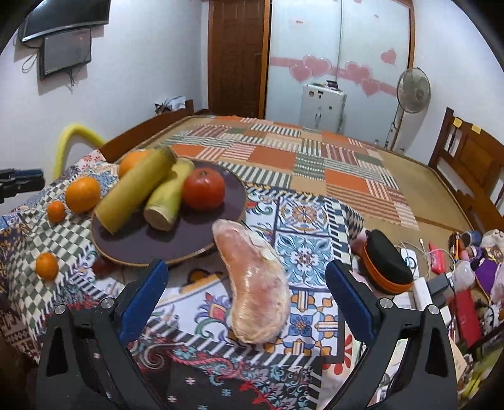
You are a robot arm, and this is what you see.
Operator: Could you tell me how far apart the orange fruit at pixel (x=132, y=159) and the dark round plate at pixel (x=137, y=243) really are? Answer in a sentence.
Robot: I get 11.0 cm.
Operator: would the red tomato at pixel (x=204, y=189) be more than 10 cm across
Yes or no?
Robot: no
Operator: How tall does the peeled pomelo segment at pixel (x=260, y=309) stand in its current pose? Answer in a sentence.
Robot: I'd say 3.9 cm.
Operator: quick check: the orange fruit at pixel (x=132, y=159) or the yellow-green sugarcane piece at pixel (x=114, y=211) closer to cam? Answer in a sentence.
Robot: The yellow-green sugarcane piece is closer to the camera.
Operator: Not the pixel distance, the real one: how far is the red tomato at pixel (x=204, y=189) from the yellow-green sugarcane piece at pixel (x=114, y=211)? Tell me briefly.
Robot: Around 9.7 cm.
